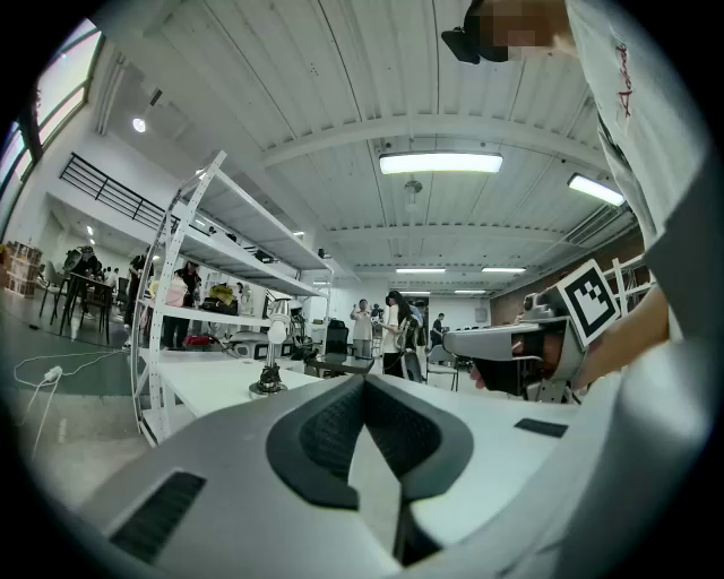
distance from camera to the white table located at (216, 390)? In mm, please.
466 millimeters.

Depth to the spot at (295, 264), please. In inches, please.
89.8 inches.

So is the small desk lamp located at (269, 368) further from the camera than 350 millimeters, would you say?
Yes.

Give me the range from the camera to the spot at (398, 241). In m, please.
3.440 meters.

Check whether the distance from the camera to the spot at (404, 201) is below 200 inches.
Yes.

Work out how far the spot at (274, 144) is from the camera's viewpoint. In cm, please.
142.1 centimeters.

